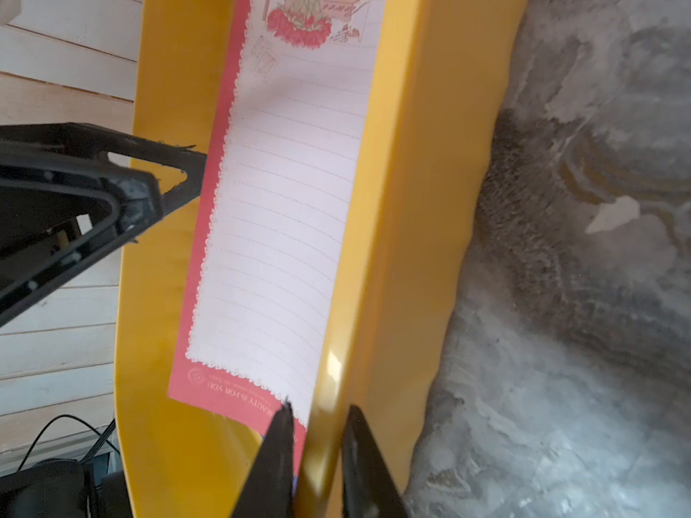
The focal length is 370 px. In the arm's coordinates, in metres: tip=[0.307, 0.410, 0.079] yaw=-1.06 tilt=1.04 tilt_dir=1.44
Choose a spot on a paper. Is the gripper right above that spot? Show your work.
Paper: at (310, 6)
Spot straight below the gripper: (465, 381)
Error right in the picture ≈ -0.051 m
Error up in the picture ≈ 0.143 m
Picture right, in the arm's axes = (cos(yaw), sin(yaw)) = (cos(-1.06), sin(-1.06)) = (0.489, -0.872)
Picture up, in the arm's axes = (-sin(yaw), cos(yaw)) = (0.872, 0.489)
Move = error right · picture right + error up · picture up = -0.051 · (0.489, -0.872) + 0.143 · (0.872, 0.489) = (0.100, 0.114) m
New position = tip + move = (0.307, 0.410) + (0.100, 0.114) = (0.407, 0.524) m
Distance to move = √(0.100² + 0.114²) = 0.152 m
Lined up (within 0.02 m)? 0.152 ≥ 0.02, so no
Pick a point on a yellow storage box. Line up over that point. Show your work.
Yellow storage box: at (173, 448)
Spot straight below the gripper: (465, 381)
Error right in the picture ≈ -0.195 m
Error up in the picture ≈ -0.084 m
Picture right, in the arm's axes = (cos(yaw), sin(yaw)) = (cos(-1.06), sin(-1.06)) = (0.489, -0.872)
Picture up, in the arm's axes = (-sin(yaw), cos(yaw)) = (0.872, 0.489)
Move = error right · picture right + error up · picture up = -0.195 · (0.489, -0.872) + (-0.084) · (0.872, 0.489) = (-0.169, 0.129) m
New position = tip + move = (0.307, 0.410) + (-0.169, 0.129) = (0.138, 0.539) m
Distance to move = √((-0.169)² + 0.129²) = 0.213 m
Lined up already (within 0.02 m)? 0.213 ≥ 0.02, so no
